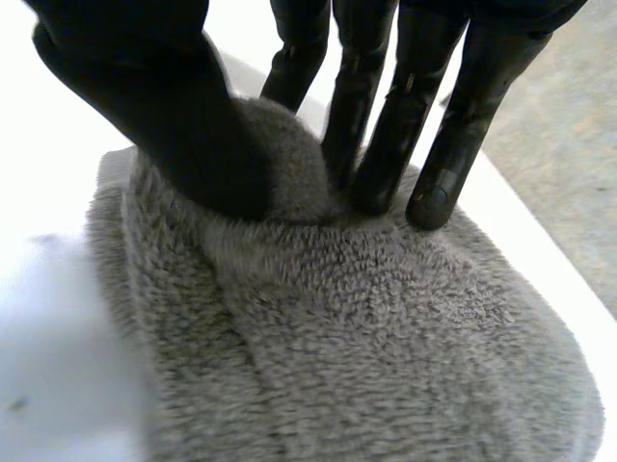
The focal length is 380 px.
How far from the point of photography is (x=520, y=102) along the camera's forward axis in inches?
27.81

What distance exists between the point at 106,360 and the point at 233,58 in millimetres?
277

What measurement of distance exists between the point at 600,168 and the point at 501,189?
0.14 metres

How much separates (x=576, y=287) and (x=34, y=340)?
626 mm

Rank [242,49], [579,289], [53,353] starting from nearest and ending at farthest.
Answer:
[53,353], [242,49], [579,289]

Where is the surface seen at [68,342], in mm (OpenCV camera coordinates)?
(-77, 37, 122)

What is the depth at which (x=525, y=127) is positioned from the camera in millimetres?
688

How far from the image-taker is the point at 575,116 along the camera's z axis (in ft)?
2.05

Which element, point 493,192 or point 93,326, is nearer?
point 93,326

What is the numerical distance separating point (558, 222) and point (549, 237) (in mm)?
28

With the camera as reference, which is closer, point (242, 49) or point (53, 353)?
point (53, 353)

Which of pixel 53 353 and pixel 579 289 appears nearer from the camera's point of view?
pixel 53 353

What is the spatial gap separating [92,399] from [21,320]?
1.34 inches

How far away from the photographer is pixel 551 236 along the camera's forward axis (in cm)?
62.1

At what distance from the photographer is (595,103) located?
60.7 cm

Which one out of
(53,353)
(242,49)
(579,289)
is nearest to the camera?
(53,353)

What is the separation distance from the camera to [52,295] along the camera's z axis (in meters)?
0.13

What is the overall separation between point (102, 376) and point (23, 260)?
0.163ft

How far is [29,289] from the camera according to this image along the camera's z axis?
0.411ft

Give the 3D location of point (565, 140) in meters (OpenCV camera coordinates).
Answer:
(0.437, -0.148, 0.632)

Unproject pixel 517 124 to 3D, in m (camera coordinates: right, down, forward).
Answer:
(0.395, -0.193, 0.702)

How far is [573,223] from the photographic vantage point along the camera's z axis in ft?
1.97

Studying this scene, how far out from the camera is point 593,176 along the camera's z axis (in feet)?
1.93
